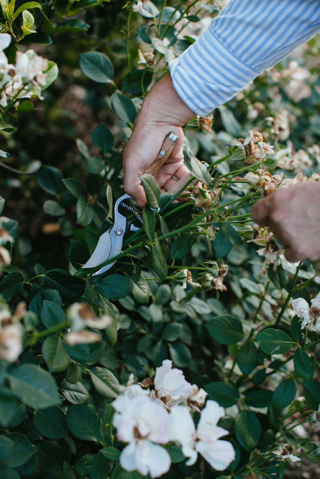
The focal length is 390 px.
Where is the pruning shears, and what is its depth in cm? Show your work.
Position in the image: (121, 220)
Edge pixels: (92, 275), (174, 133)
Size in the image = sqrt((174 - 92)^2 + (275 - 133)^2) = 164 px
True size: about 19.5 cm
Distance = focal length * true size / size in the image = 390 * 19.5 / 164 = 46.4 cm
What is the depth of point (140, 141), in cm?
50.3
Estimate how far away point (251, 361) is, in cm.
54.2
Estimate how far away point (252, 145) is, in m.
0.40
